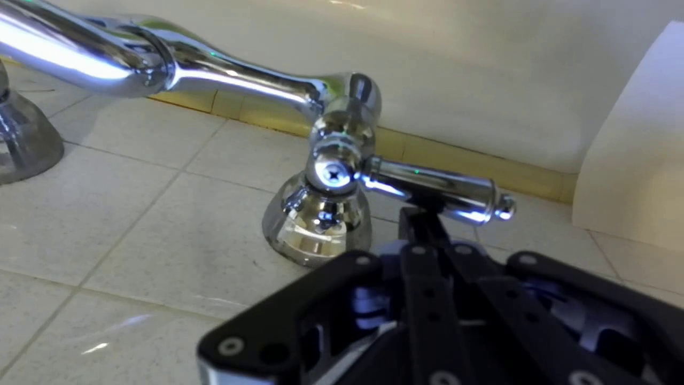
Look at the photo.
Input: Of the spot at column 533, row 102 and the spot at column 72, row 27, which lies nearer to the camera?
Output: The spot at column 72, row 27.
Input: Find the chrome lever handle and give the pixel.
Output: column 459, row 186
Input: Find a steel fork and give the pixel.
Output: Steel fork not visible.
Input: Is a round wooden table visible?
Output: No.
